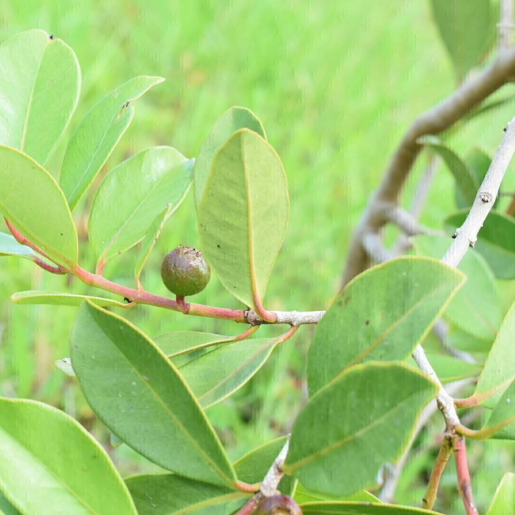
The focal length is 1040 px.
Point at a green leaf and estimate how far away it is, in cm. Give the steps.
Position in the image: (145, 397)
Endpoints: (77, 316), (221, 484)
Size in the image = sqrt((221 - 77)^2 + (484 - 316)^2) = 221 px
Physical size: about 6.1 cm
Depth = focal length * physical size / size in the image = 1040 * 6.1 / 221 = 28.7 cm
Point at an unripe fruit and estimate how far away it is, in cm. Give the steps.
Position in the image: (185, 271)
Endpoints: (171, 250), (198, 293)
Size in the image = sqrt((198 - 171)^2 + (293 - 250)^2) = 51 px
Physical size: about 1.6 cm
Depth = focal length * physical size / size in the image = 1040 * 1.6 / 51 = 32.6 cm
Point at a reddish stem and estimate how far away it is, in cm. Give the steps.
Position in the image: (437, 474)
Endpoints: (425, 509), (448, 437)
Size in the image = sqrt((448 - 425)^2 + (509 - 437)^2) = 76 px
Physical size: about 2.2 cm
Depth = focal length * physical size / size in the image = 1040 * 2.2 / 76 = 30.1 cm
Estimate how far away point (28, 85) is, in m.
0.365
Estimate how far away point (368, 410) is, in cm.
26.1
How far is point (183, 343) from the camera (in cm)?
34.0
